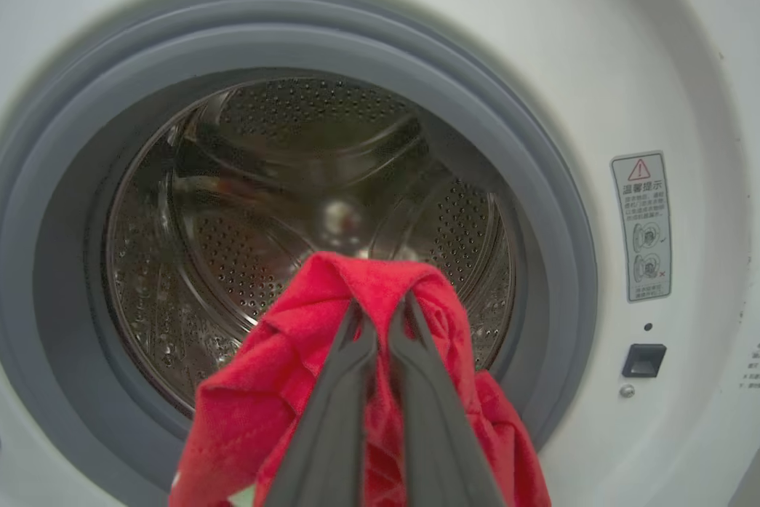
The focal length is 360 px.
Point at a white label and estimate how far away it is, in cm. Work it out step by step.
Location: (639, 167)
Edges: (623, 229), (669, 224)
Size in the image = sqrt((669 - 623)^2 + (229 - 224)^2) = 46 px
Actual size: about 2.3 cm
Distance = focal length * actual size / size in the image = 360 * 2.3 / 46 = 18.0 cm
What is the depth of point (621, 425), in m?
0.217
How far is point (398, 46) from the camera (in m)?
0.153
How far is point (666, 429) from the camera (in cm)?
21.1
